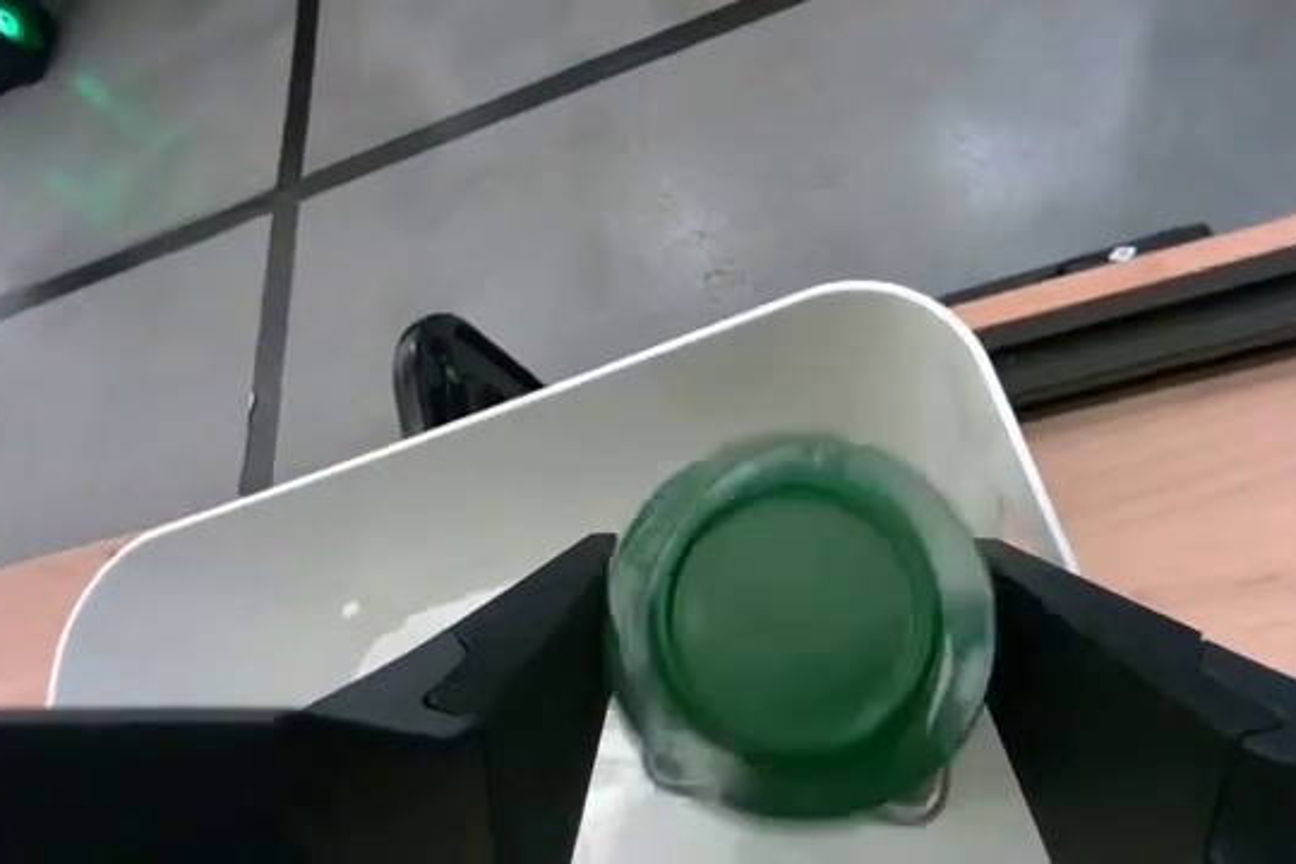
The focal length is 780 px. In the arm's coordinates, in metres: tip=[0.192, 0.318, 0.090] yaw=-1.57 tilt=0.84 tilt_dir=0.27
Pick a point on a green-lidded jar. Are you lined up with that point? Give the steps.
Green-lidded jar: pixel (805, 598)
Where the gripper would land if lowered straight down: (774, 575)
Error right in the image ≈ 0.008 m
Error up in the image ≈ -0.009 m
Image right, in the arm's axes = (cos(yaw), sin(yaw)) = (cos(-1.57), sin(-1.57)) = (0.001, -1.000)
Image up, in the arm's axes = (-sin(yaw), cos(yaw)) = (1.000, 0.001)
Move = error right * image right + error up * image up = 0.008 * (0.001, -1.000) + (-0.009) * (1.000, 0.001) = (-0.009, -0.008) m
Target = tip + move = (0.192, 0.318) + (-0.009, -0.008) = (0.183, 0.310) m
Distance to move = sqrt((-0.009)^2 + (-0.008)^2) = 0.012 m
Lined up (within 0.02 m)? 0.012 < 0.02, so yes
